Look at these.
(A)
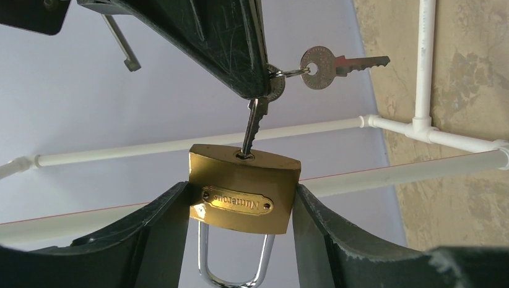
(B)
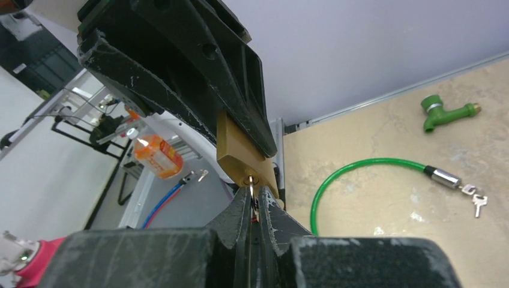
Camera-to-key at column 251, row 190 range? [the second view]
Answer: That's 13 centimeters.
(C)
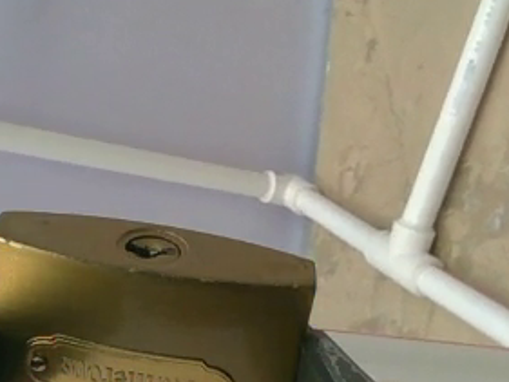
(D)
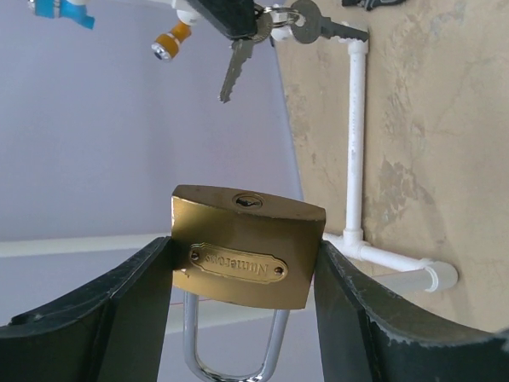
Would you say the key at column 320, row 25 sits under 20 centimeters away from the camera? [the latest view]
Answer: Yes
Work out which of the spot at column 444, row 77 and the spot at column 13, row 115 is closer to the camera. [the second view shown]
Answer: The closer one is the spot at column 444, row 77.
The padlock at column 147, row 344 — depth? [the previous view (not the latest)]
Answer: 13 centimeters from the camera.
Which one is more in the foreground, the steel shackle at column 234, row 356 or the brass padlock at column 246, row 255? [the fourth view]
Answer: That's the brass padlock.
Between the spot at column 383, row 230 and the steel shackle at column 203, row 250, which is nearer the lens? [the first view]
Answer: Looks like the steel shackle at column 203, row 250.
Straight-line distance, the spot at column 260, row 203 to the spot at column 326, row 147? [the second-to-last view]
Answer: About 9 centimeters apart.
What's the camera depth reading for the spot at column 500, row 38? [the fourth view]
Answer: Somewhere near 41 centimeters.
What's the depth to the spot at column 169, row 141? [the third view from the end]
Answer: About 100 centimeters.
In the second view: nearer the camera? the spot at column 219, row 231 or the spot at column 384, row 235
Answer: The spot at column 219, row 231 is nearer the lens.
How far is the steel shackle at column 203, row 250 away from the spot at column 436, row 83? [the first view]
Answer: They're about 55 centimeters apart.
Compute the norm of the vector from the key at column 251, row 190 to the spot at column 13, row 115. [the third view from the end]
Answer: Looks like 301 centimeters.
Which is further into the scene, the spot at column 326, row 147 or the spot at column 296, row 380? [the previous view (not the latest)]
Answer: That's the spot at column 326, row 147.
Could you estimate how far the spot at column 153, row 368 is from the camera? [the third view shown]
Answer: It's 13 centimeters away.
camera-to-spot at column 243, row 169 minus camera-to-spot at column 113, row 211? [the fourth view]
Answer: The gap is 13 centimeters.
